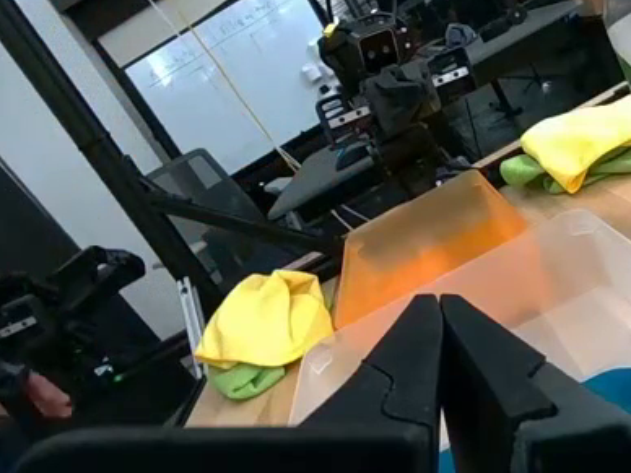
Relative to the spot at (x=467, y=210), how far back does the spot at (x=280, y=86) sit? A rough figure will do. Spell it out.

Ten feet

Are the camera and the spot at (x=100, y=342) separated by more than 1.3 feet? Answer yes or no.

Yes

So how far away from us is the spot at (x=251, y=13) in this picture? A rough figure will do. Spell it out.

Twelve feet

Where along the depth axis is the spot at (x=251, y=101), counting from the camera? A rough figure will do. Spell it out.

Twelve feet

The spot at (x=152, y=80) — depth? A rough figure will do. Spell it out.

Twelve feet

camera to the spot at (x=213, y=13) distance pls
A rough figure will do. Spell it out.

Twelve feet

